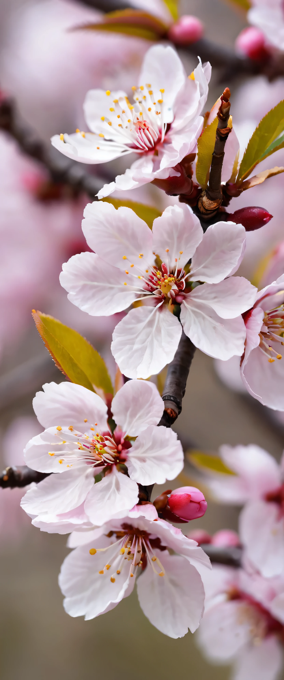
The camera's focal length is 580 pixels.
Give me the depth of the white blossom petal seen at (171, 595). around 11.2 cm
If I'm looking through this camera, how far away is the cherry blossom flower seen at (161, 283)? around 11.3 cm
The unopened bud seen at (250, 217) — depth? around 11.2 cm
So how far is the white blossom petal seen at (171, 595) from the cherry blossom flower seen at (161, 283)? around 6.1 cm
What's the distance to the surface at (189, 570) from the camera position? around 11.1 cm
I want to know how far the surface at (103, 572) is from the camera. around 11.1 cm
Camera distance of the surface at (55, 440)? around 11.0 cm
